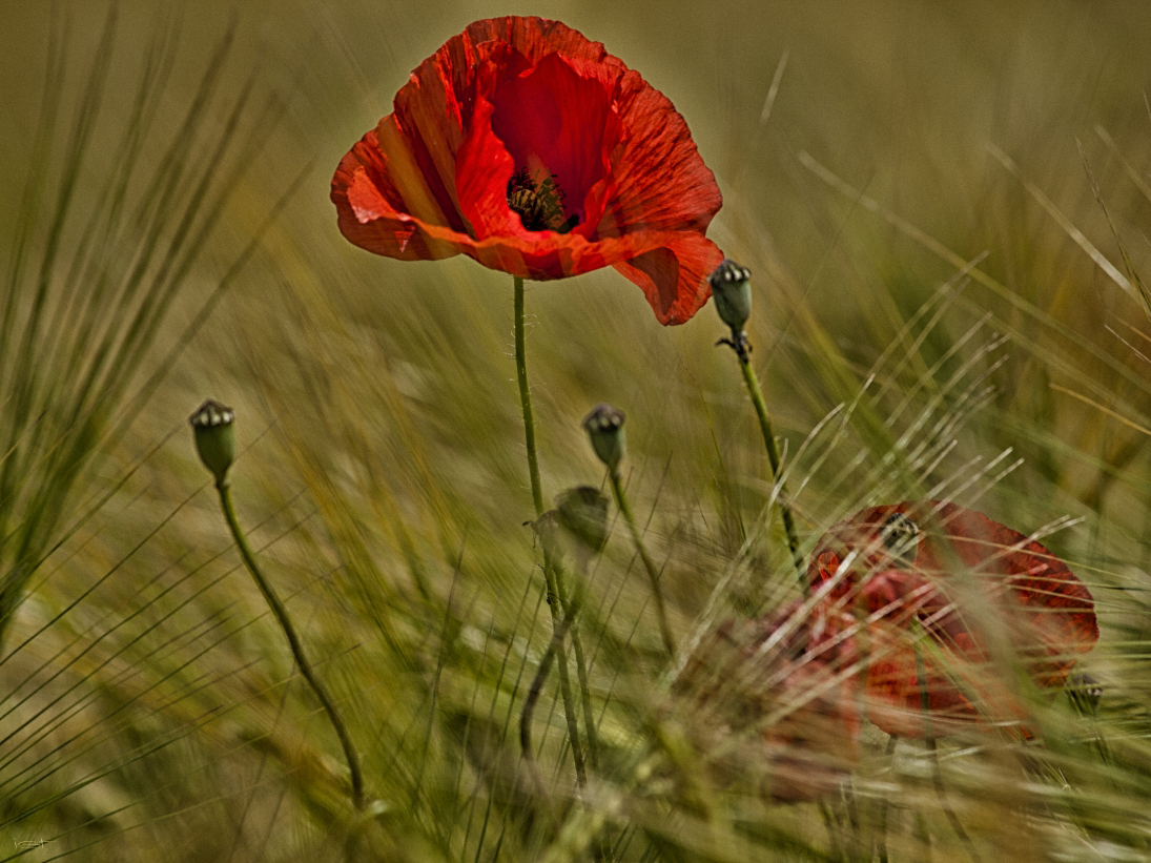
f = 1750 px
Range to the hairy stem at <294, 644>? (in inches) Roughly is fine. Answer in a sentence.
Relative to the camera, the hairy stem at <294, 644> sits at a depth of 13 in.
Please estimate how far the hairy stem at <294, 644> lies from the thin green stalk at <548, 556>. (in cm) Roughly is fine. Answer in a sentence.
The Euclidean distance from the hairy stem at <294, 644> to the thin green stalk at <548, 556> measures 5 cm.
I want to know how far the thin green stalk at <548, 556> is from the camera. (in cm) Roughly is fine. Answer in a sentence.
The thin green stalk at <548, 556> sits 33 cm from the camera.
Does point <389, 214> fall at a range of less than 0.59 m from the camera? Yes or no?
yes
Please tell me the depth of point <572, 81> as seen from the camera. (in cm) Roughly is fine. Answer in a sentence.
From where the picture was taken, point <572, 81> is about 35 cm away.
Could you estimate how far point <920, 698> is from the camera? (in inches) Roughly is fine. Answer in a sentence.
The estimated depth of point <920, 698> from the camera is 13 in.
